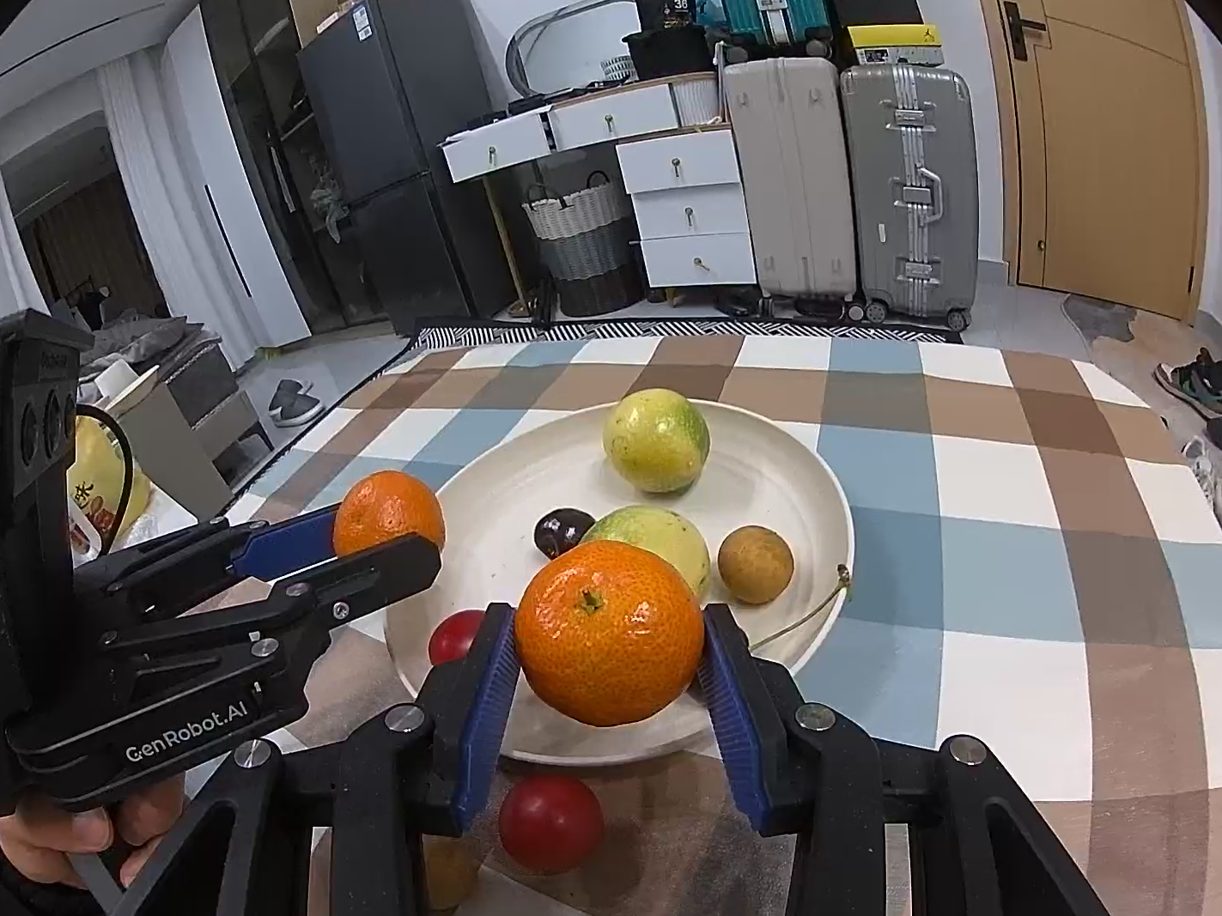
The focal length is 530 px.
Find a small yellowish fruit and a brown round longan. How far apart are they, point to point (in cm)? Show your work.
Small yellowish fruit: at (450, 871), depth ~ 12.1 cm
Brown round longan: at (756, 564), depth ~ 18.0 cm
Difference across the image ~ 13.2 cm
Depth difference = 18.0 - 12.1 = 5.9 cm
Total distance = sqrt(difference across the image**2 + depth difference**2) = sqrt(13.2**2 + 5.9**2) = 14.5 cm
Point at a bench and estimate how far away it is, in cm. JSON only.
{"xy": [1012, 498], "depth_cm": 19.8}
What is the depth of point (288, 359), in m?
2.641
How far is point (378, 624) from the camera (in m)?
0.236
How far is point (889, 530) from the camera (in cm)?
20.7
